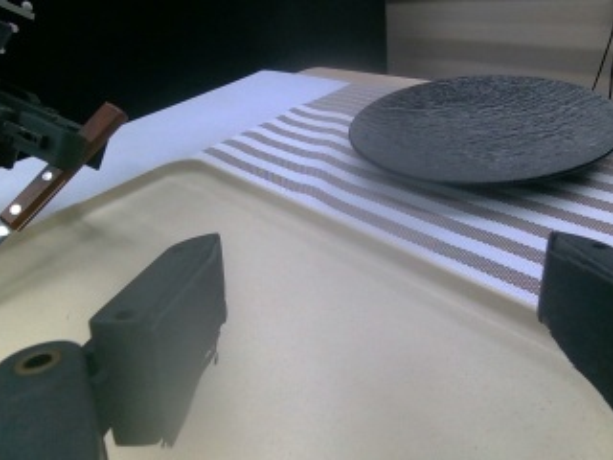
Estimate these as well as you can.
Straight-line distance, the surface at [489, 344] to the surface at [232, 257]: 15.9 centimeters.
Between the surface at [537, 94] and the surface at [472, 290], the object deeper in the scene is the surface at [537, 94].
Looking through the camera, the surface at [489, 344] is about 17.6 centimeters away.
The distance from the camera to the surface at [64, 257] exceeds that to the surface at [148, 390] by 23.7 centimeters.
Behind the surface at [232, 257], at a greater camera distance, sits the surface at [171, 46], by 57.0 centimeters.
